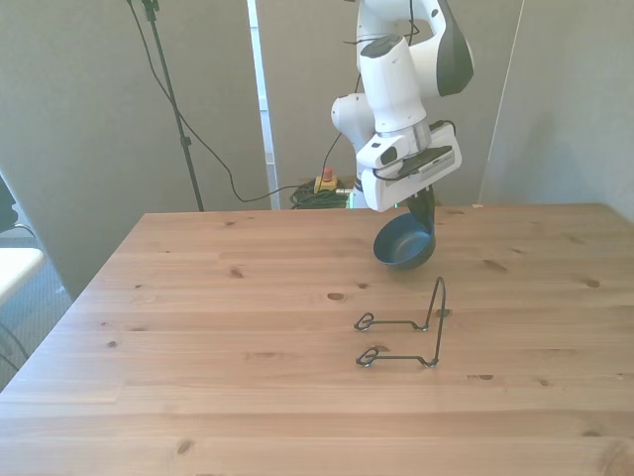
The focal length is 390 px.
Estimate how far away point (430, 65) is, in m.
0.636
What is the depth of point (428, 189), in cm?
71.1
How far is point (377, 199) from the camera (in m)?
0.663
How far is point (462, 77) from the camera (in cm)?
63.6
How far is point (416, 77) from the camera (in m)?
0.595
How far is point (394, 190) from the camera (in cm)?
67.4
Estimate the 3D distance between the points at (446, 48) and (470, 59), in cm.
4.3
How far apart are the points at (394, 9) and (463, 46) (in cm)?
20.1
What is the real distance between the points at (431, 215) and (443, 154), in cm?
11.5
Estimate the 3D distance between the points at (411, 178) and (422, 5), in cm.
31.6
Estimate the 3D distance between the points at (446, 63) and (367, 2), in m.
0.251
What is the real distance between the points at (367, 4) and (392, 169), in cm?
36.8
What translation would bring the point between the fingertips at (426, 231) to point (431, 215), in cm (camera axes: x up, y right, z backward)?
3.0, 0.3, 2.3
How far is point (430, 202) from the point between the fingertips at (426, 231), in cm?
6.3
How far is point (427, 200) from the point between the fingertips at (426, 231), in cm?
6.9
